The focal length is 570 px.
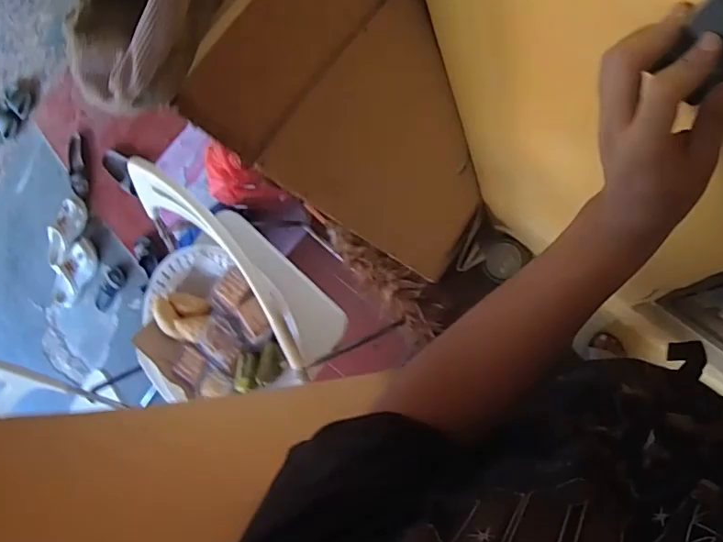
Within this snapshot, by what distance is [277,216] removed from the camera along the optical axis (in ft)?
5.006

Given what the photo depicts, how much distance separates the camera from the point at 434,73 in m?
0.616

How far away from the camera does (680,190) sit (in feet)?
0.901

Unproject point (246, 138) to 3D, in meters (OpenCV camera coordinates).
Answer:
(-0.094, -0.100, 0.432)

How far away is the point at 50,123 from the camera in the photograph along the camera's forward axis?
226.7cm

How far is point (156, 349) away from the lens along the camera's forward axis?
1.189 meters

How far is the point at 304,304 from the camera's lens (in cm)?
109.9

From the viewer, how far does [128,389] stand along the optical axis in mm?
1318

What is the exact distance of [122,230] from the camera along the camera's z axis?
220.7 centimetres

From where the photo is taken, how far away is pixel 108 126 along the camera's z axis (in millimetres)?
2113
